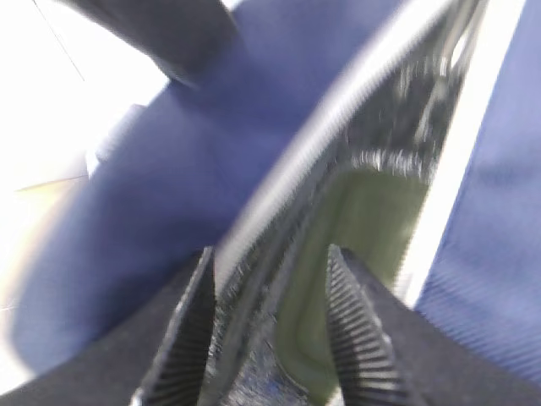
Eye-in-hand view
Q: Tell me: the surface at (150,306) or the surface at (422,381), which is nearer the camera?
A: The surface at (422,381)
Q: Tell me: the surface at (201,347) or the surface at (84,372), which is nearer the camera?
A: The surface at (84,372)
Q: What's the camera's distance to the surface at (383,366) in m?
A: Roughly 0.070 meters
Q: what depth is the surface at (160,304) at
Use m.
A: Roughly 0.086 meters
Q: What is the distance between the camera and the surface at (377,383) in m?
A: Roughly 0.072 meters
Q: What's the as-the-crow-flies distance from the surface at (84,372) to the surface at (377,383) in m?
A: Roughly 0.048 meters
